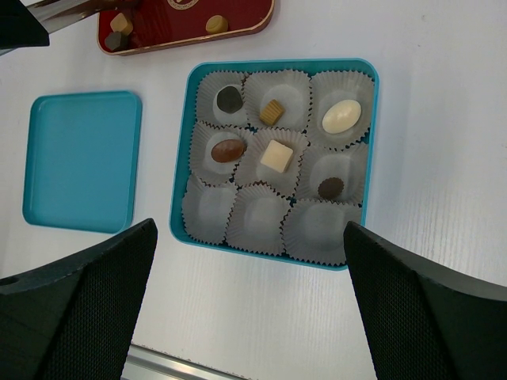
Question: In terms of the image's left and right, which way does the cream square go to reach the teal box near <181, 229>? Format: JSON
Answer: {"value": "left"}

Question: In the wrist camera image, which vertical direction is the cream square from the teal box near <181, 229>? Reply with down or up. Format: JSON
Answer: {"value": "up"}

